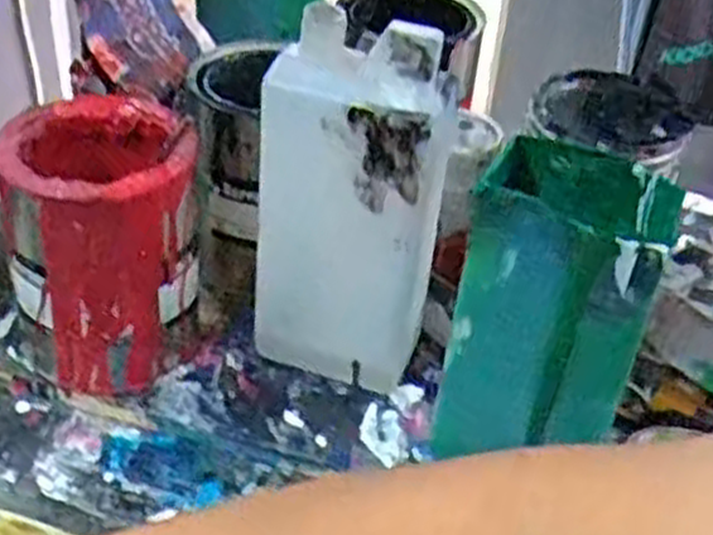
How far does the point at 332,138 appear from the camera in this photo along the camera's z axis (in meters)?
0.51

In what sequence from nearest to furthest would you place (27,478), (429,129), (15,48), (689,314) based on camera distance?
(429,129), (27,478), (689,314), (15,48)

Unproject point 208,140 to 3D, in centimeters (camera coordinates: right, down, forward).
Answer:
(-9.5, -8.1, 62.1)

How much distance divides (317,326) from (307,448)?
0.07 metres

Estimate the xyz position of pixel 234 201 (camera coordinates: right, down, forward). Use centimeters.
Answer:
(-7.8, -4.2, 61.8)

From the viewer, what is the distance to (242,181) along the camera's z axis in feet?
1.98

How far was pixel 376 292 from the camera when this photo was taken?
55.2cm

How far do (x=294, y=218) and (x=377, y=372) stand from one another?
109mm

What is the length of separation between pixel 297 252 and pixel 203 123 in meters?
0.12

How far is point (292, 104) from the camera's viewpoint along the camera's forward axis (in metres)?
0.50

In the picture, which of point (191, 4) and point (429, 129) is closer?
point (429, 129)

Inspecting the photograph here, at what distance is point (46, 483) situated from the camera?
544mm

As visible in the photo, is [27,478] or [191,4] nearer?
[27,478]

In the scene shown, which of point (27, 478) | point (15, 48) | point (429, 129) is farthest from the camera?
point (15, 48)

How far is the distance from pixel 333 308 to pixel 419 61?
0.16 m

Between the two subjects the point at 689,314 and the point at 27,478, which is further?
the point at 689,314

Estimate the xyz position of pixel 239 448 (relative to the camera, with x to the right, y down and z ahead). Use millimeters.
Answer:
(-68, 105, 560)

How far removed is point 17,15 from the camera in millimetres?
2118

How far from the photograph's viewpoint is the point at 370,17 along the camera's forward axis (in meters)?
0.74

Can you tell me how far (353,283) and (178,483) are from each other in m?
0.15

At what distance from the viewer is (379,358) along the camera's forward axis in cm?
57.8

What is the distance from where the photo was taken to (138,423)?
573mm

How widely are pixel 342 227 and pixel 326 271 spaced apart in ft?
0.11
